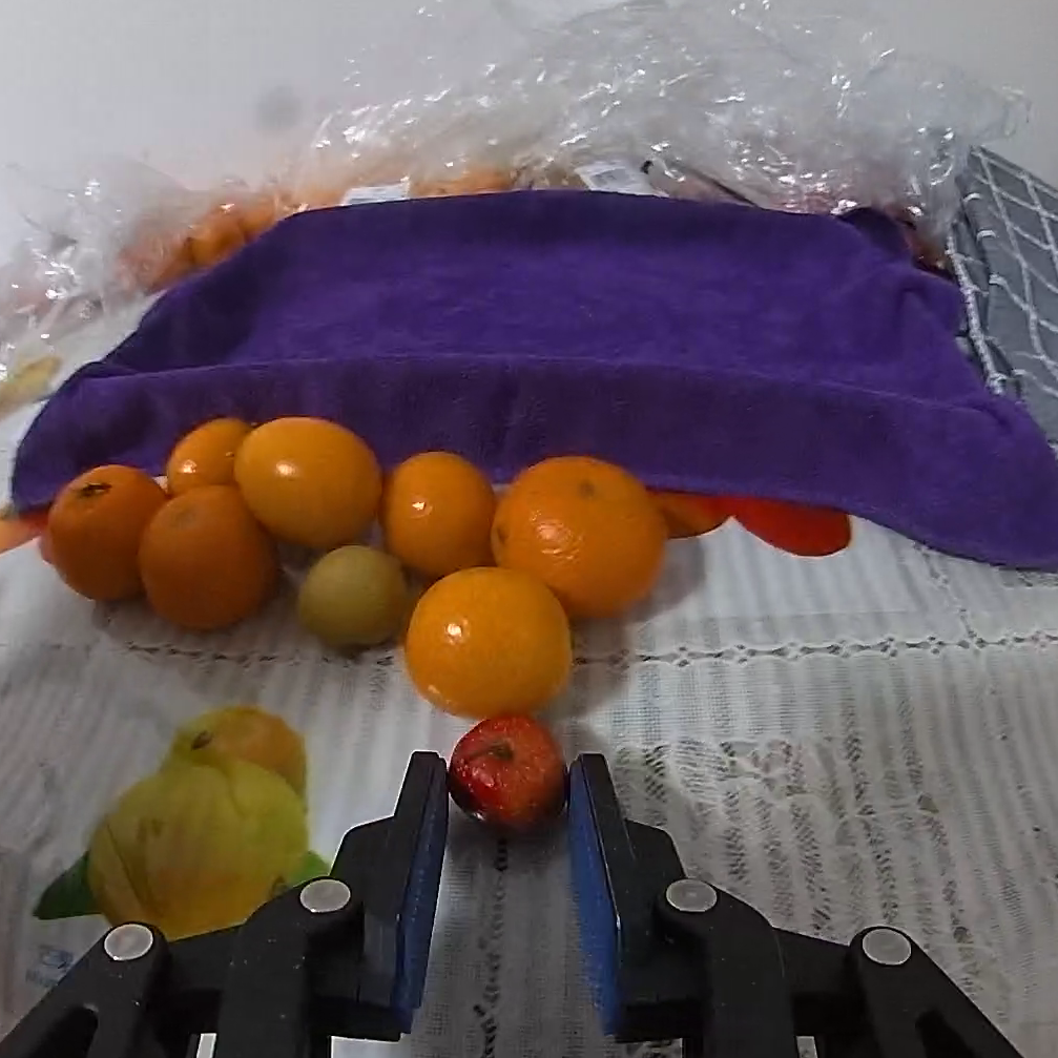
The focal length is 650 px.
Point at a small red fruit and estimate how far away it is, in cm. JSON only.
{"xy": [504, 769], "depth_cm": 11.4}
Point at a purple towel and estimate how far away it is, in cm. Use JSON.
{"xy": [547, 333], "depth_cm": 25.1}
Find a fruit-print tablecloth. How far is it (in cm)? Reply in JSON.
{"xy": [862, 733], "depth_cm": 13.0}
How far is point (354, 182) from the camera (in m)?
0.374
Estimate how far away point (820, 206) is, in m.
0.300
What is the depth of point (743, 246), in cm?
28.8
